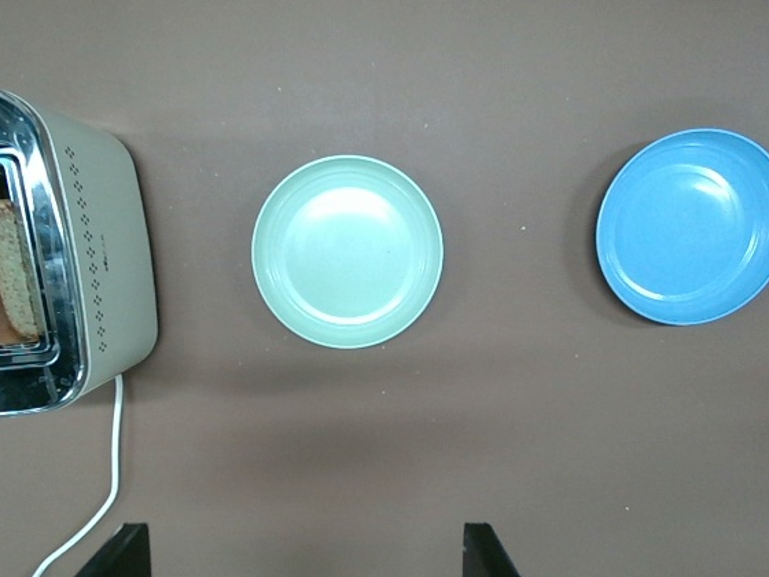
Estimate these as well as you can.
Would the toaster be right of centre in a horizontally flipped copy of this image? yes
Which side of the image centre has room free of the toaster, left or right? right
